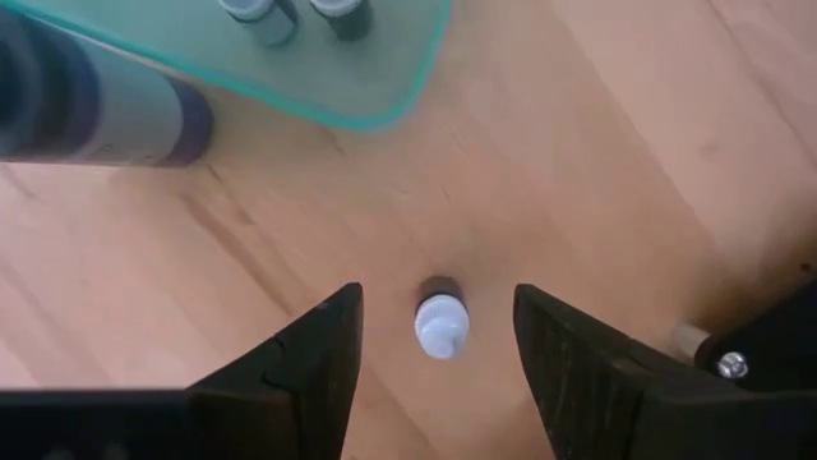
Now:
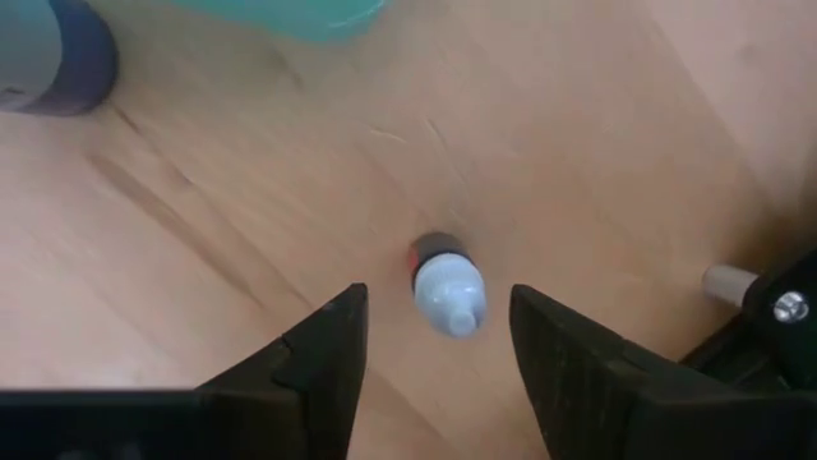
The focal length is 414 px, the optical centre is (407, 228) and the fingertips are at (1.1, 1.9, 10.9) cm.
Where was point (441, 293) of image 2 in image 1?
[434, 325]
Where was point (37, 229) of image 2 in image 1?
[138, 248]
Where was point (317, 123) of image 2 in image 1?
[353, 184]
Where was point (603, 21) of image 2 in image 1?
[587, 117]
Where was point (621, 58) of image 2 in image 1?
[601, 147]
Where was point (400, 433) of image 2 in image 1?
[397, 441]
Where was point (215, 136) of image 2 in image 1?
[275, 188]
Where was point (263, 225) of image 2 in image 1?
[304, 259]
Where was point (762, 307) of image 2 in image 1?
[709, 361]
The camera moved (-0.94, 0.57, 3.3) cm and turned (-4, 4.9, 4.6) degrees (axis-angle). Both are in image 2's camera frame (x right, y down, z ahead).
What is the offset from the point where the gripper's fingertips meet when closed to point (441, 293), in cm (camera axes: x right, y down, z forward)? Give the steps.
Match in image 1: (434, 325)
Lens distortion: small
Corrected for the turn = (434, 325) rotated by (4, -4.9, -4.6) degrees = (405, 294)
Shift in x = 405 - 441 = -36 px
Pixels from centre = 405 - 407 = -2 px
Depth = (focal length * move right - pixels from centre * move ahead) / shift = (414 * (-0.94) - (-2) * 3.3) / (-36) = (-389.16 - (-6.6)) / (-36) = -382.56 / (-36) = 10.6 cm
Right of the camera = (x - centre x) * depth / focal length = (441 - 407) * 10.6 / 414 = 0.9 cm
Down from the camera = (y - centre y) * depth / focal length = (293 - 228) * 10.6 / 414 = 1.7 cm
Offset = (right, down, depth) - fingertips = (0.9, 1.7, 10.6) - (1.1, 1.9, 10.9) = (-0.2, -0.2, -0.3) cm
Between the fingers? yes
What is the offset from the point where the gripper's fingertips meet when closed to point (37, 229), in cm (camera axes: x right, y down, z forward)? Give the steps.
Match in image 1: (138, 248)
Lens distortion: small
Corrected for the turn = (138, 248) rotated by (4, -4.9, -4.6) degrees = (87, 244)
Shift in x = 87 - 37 = 50 px
Pixels from centre = 87 - 407 = -320 px
Depth = (focal length * move right - pixels from centre * move ahead) / shift = (414 * (-0.94) - (-320) * 3.3) / 50 = (-389.16 - (-1056)) / 50 = 666.84 / 50 = 13.3 cm
Right of the camera = (x - centre x) * depth / focal length = (37 - 407) * 13.3 / 414 = -11.9 cm
Down from the camera = (y - centre y) * depth / focal length = (229 - 228) * 13.3 / 414 = 0.0 cm
Offset = (right, down, depth) - fingertips = (-11.9, 0.0, 13.3) - (1.1, 1.9, 10.9) = (-13.0, -1.9, 2.4) cm
Between the fingers? no
